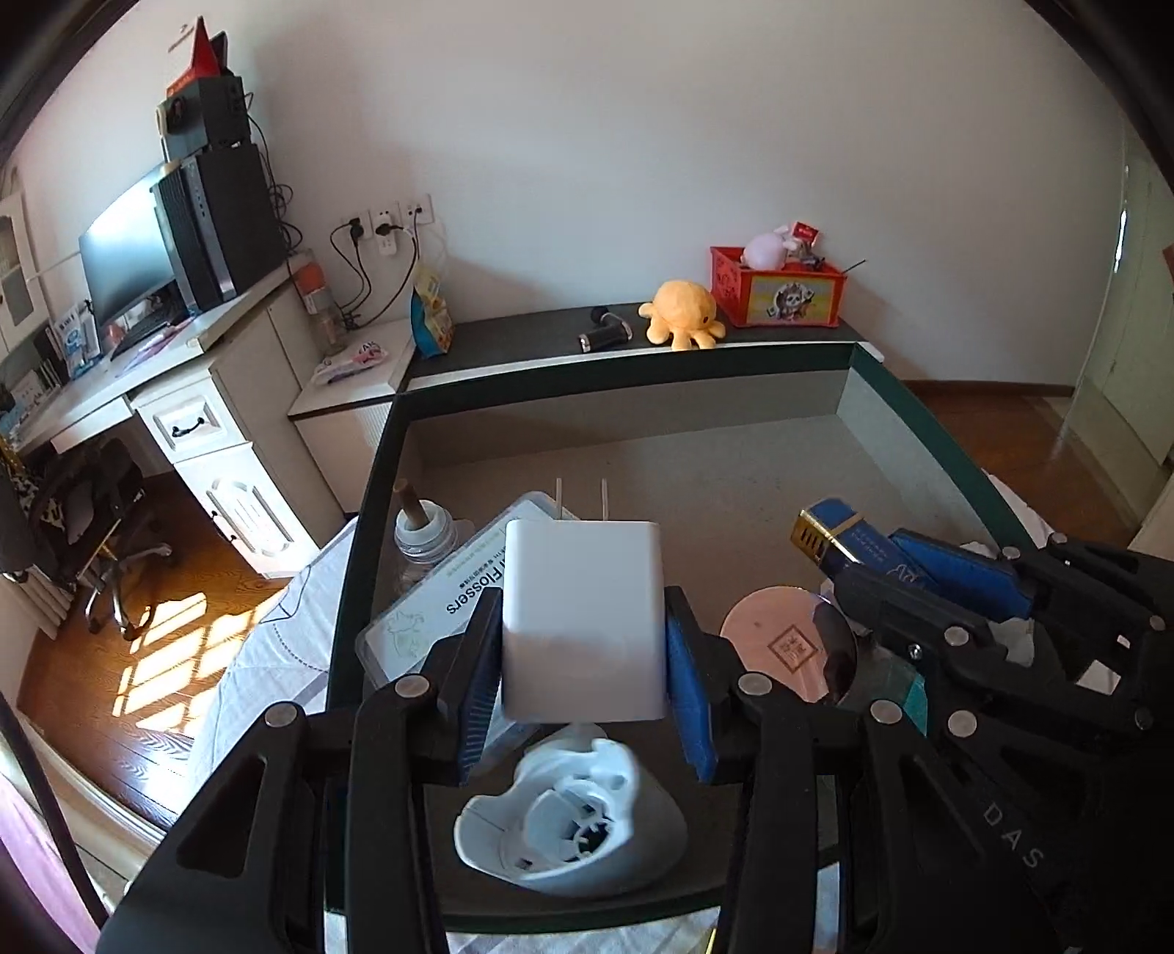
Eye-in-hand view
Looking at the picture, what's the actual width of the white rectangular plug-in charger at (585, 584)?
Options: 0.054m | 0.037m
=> 0.037m
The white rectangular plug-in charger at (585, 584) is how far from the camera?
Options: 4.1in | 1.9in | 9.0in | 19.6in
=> 4.1in
